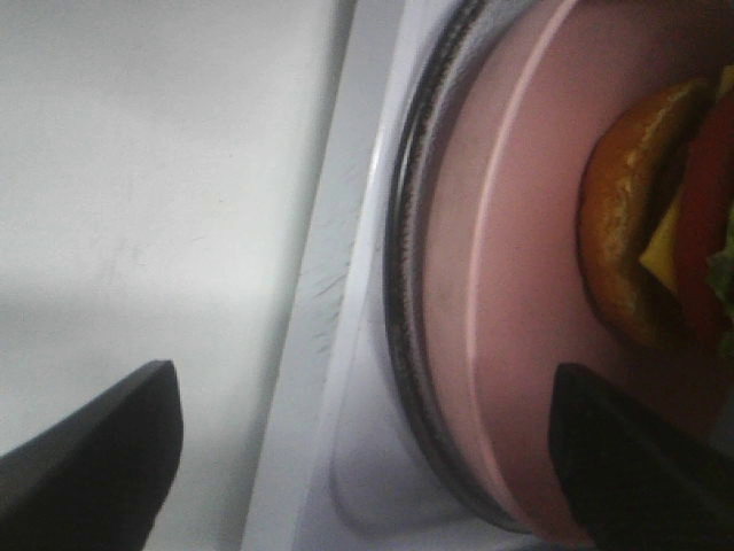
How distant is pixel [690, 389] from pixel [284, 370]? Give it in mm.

They're about 181 millimeters apart.

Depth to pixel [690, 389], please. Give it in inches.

About 10.0 inches from the camera.

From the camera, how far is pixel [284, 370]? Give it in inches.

It's 7.5 inches away.

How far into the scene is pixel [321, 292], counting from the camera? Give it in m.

Looks like 0.181 meters.

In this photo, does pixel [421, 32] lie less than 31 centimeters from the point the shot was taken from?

yes

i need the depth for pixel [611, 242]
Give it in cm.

20.5 centimeters, roughly.

